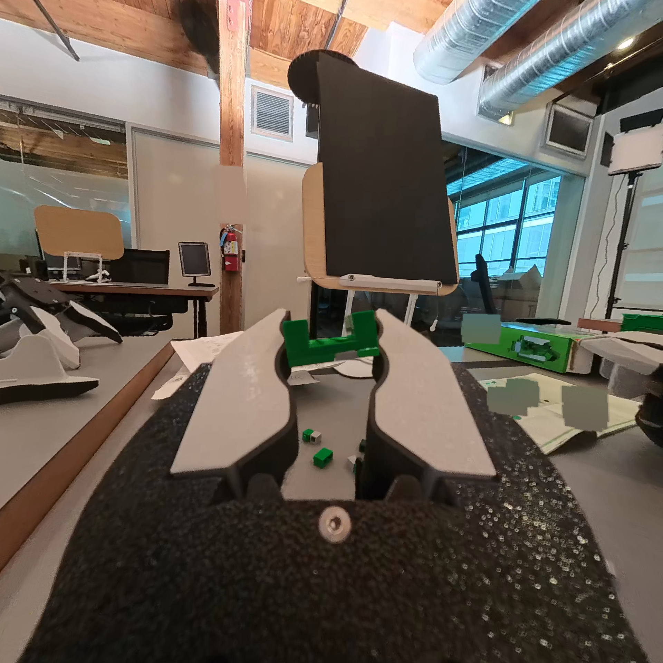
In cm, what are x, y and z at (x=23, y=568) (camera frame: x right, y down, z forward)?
(-15.7, 12.1, 14.2)

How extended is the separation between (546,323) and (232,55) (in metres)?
2.888

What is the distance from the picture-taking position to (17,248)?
2976 millimetres

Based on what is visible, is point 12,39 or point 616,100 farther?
point 616,100

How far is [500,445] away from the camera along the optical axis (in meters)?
0.068

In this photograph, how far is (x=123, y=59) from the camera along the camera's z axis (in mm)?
2887

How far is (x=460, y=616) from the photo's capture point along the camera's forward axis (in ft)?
0.131

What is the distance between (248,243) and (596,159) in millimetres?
4421

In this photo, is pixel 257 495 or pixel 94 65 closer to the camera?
pixel 257 495

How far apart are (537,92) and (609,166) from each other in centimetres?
169.6

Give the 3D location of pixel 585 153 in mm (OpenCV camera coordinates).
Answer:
(3106, -2175, 3406)

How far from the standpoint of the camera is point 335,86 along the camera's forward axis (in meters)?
0.539

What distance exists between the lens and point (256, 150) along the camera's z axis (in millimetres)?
3363

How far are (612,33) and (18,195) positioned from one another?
213.32 inches

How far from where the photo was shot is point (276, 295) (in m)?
3.892

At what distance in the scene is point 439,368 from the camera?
91 millimetres

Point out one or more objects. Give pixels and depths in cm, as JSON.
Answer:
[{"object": "green lego box", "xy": [520, 346], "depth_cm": 65.3}, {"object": "wooden stand", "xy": [314, 228], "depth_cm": 49.1}, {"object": "green U-shaped lego assembly", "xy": [330, 340], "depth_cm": 9.8}]

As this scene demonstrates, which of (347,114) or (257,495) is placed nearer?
(257,495)
